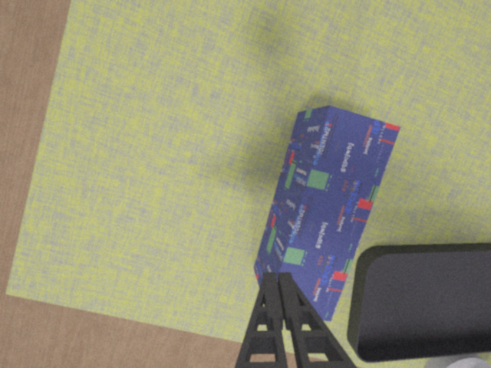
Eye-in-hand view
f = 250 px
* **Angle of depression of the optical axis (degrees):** 76 deg
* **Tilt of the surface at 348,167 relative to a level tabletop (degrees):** 0 deg
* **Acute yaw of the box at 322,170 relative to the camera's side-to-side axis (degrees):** 75 deg
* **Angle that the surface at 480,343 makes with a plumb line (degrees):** 2 deg
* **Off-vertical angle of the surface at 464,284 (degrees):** 90 deg
